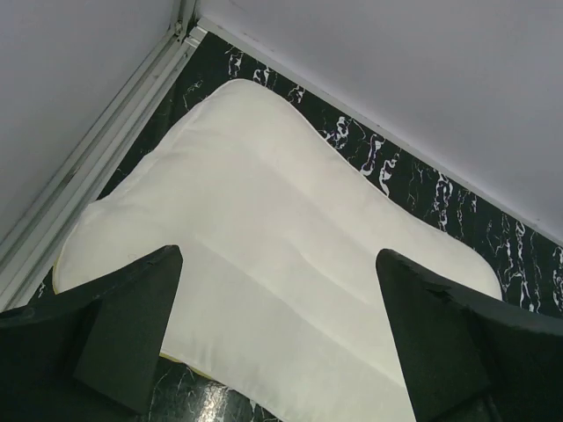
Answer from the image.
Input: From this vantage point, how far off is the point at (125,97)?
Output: 463 mm.
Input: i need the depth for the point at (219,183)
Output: 382 mm.
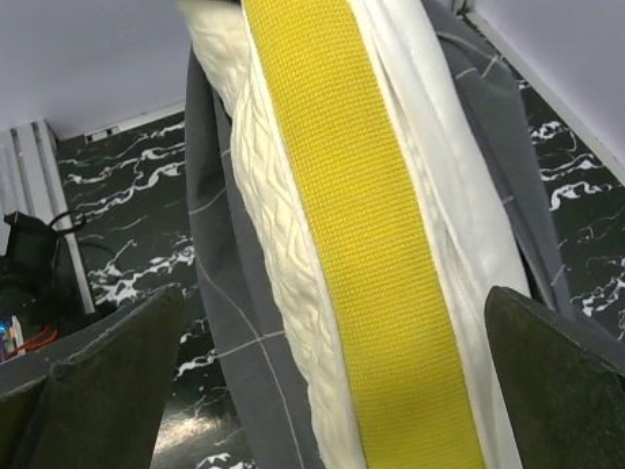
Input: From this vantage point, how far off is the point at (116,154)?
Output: 768 mm.
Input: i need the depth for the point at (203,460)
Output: 557 mm.
